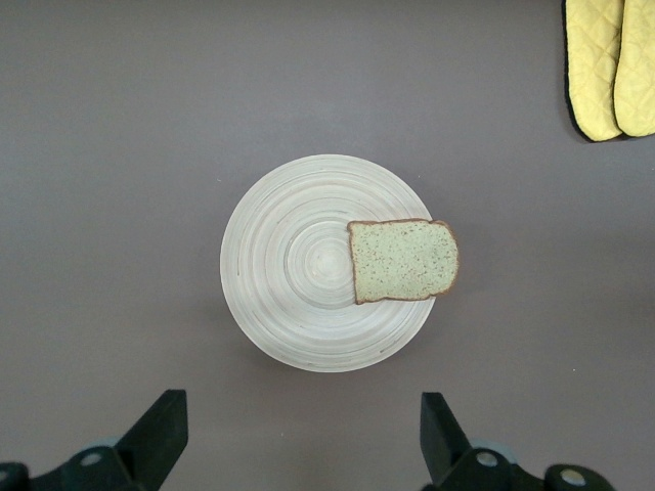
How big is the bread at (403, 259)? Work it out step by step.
Real size ≈ 13.8 cm
Opposite edges: (353, 263), (457, 255)
Size in pixels = √((457 - 353)² + (263 - 255)²) = 104 px
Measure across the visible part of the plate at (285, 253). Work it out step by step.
Real size ≈ 29.6 cm
Opposite edges: (323, 156), (329, 371)
Size in pixels = √((329 - 323)² + (371 - 156)²) = 215 px
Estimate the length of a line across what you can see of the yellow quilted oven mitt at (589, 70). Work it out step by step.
Real size ≈ 6.2 cm
Opposite edges: (568, 70), (615, 70)
Size in pixels = 615 - 568 = 47 px
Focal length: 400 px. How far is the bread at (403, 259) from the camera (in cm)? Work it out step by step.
Distance = focal length × real size / size in pixels = 400 × 13.8 / 104 = 53.1 cm
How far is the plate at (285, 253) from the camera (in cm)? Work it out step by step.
Distance = focal length × real size / size in pixels = 400 × 29.6 / 215 = 55.1 cm
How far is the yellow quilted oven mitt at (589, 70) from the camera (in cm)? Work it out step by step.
Distance = focal length × real size / size in pixels = 400 × 6.2 / 47 = 52.8 cm
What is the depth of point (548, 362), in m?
0.60
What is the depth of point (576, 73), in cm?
54.2
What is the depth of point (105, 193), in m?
0.55
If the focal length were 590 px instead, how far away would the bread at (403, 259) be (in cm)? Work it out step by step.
Distance = focal length × real size / size in pixels = 590 × 13.8 / 104 = 78.3 cm
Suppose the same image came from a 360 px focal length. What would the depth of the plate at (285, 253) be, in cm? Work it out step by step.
Distance = focal length × real size / size in pixels = 360 × 29.6 / 215 = 49.6 cm
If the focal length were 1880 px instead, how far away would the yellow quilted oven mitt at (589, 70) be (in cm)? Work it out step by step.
Distance = focal length × real size / size in pixels = 1880 × 6.2 / 47 = 248.0 cm
